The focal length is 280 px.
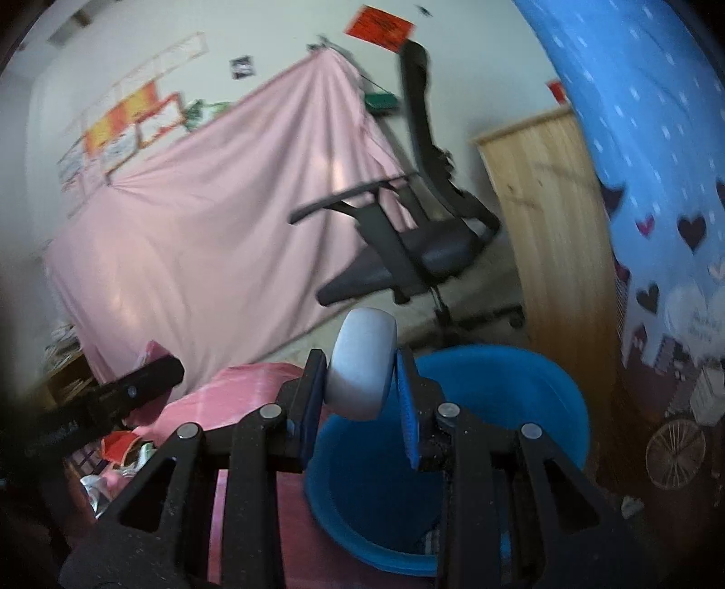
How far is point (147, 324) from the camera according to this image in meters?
1.058

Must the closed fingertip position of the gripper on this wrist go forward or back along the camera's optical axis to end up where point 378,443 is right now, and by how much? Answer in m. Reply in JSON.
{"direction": "forward", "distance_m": 0.185}

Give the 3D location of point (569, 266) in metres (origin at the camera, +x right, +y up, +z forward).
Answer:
(0.444, 0.047, 0.458)

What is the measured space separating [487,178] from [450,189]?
3.154 feet

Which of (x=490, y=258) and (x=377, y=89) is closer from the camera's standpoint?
(x=377, y=89)

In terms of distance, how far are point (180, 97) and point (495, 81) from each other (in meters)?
1.791

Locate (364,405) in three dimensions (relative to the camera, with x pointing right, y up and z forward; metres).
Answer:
(0.003, -0.044, 0.099)

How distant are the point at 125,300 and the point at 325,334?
3.431 ft

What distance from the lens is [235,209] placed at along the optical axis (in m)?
1.083

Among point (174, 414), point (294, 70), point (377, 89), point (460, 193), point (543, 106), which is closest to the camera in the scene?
point (174, 414)

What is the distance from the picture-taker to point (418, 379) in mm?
95

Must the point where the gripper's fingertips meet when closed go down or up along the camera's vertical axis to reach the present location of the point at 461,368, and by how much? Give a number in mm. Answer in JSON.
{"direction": "down", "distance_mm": 64}

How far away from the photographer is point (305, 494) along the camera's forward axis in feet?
0.635

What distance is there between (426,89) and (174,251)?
3.831 feet

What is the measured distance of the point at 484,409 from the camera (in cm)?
32.1

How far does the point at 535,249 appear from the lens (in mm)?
541

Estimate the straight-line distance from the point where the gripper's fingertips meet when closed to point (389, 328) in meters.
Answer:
0.025

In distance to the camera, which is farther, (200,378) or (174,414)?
(200,378)

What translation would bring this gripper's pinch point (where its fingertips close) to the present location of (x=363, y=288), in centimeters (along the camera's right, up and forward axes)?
(1.2, 3.8, 53.6)

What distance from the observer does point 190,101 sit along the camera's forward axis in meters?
0.942

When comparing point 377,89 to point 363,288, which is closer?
point 363,288

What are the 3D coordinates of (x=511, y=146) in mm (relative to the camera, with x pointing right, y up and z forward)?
(319, 296, 459)

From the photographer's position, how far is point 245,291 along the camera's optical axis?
3.792ft

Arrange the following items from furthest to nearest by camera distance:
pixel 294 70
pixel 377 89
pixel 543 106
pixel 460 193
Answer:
pixel 543 106
pixel 377 89
pixel 294 70
pixel 460 193

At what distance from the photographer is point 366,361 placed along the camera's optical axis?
103 mm

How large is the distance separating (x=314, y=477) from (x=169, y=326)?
48.18 inches

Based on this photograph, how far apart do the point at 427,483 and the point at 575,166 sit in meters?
0.589
